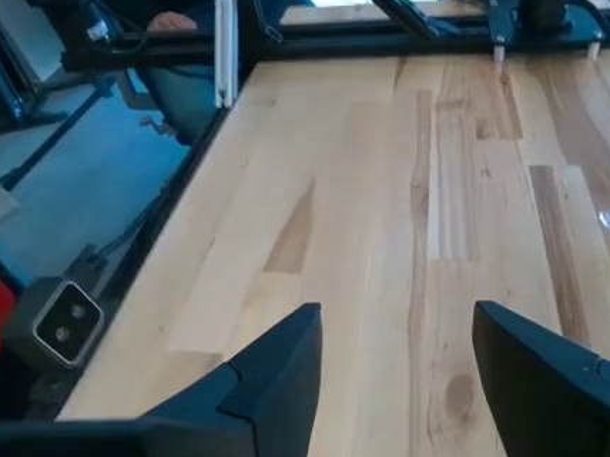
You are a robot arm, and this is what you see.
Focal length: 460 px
Could you estimate how far pixel (384, 248) is from the camera?
0.348 m.
How much distance separates the camera from pixel (592, 322)?
0.270 m.
depth from camera for pixel (565, 241)
0.319 m.
camera to pixel (445, 362) distance pls
0.273 m.
For my depth test, please say which of pixel (278, 69) and pixel (499, 355) is the farther object.
Pixel (278, 69).
